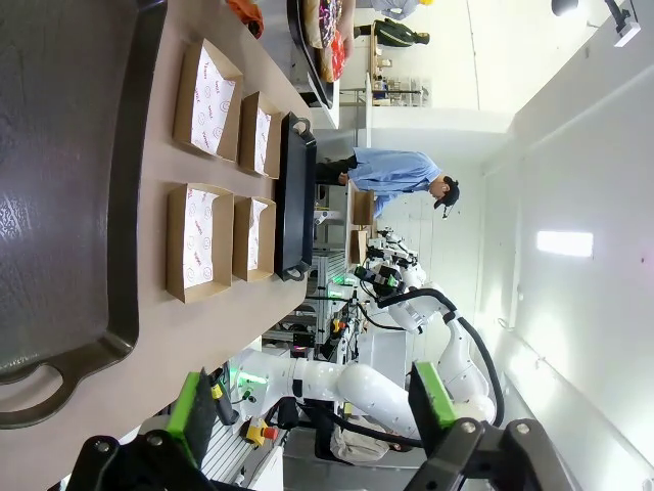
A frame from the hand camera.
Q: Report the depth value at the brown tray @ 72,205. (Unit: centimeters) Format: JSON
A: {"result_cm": 26.7}
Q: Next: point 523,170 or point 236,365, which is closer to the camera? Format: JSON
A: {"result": "point 236,365"}
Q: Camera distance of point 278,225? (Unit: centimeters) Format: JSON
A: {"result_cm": 82.0}
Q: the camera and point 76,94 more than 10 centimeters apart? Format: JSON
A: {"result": true}
